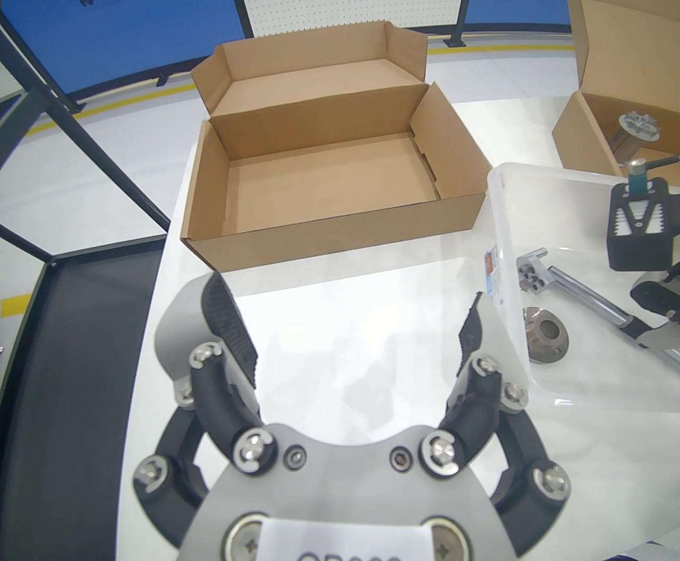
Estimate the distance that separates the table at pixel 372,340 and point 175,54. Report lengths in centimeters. Roughly 191.9 cm
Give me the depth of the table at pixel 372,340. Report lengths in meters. Roughly 0.254 m
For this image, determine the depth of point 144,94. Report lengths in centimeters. Roughly 142.1 cm
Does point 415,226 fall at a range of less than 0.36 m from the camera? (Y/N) Y
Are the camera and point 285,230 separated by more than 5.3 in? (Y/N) Y
